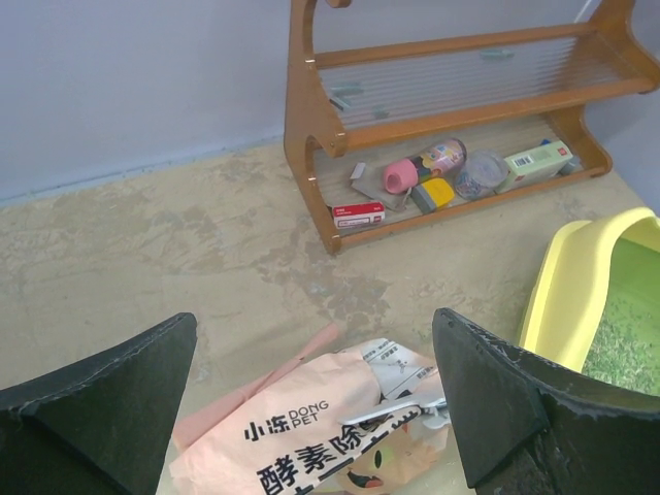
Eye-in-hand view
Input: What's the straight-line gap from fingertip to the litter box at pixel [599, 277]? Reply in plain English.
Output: My estimate: 354 mm.
